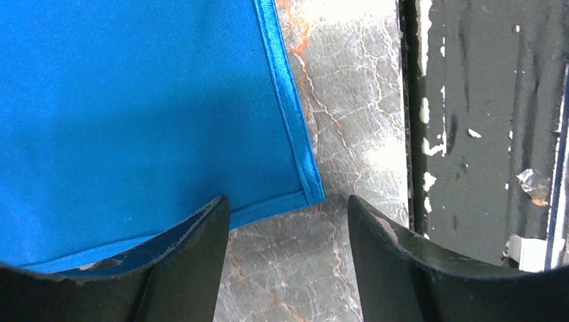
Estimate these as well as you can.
> Distance of the surface at <121, 272> from the lens?
0.063 m, roughly.
> If I drew a straight line from the surface at <487, 111> to the surface at <396, 109>, how long would it be?
Estimated: 0.040 m.
> Determine whether the surface at <461, 101> or the surface at <139, 218> is closer to the camera.
The nearer one is the surface at <461, 101>.
> How far does the surface at <497, 169> lie from the point of view of this shot?
Close to 0.141 m.
> Estimate the distance from the camera to the surface at <258, 99>.
Maybe 0.139 m.
> Camera-to-surface at <396, 109> range?
I'd estimate 0.137 m.
> Give me the range from the camera to the surface at <487, 111>.
Around 0.134 m.
> What distance is there between the surface at <258, 99> and the surface at <121, 272>?
It's about 0.093 m.
